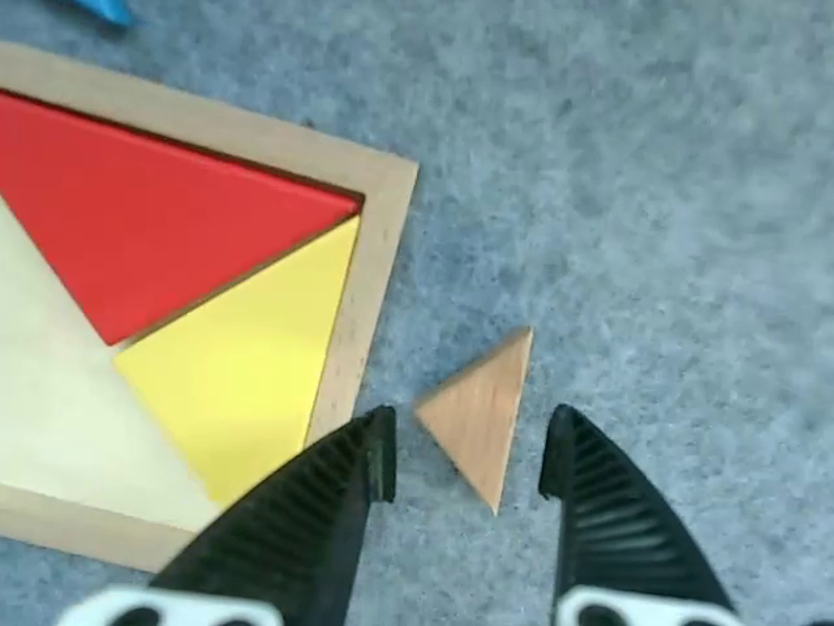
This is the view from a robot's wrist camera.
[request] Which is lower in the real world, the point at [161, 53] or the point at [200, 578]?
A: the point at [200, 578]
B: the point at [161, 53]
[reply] B
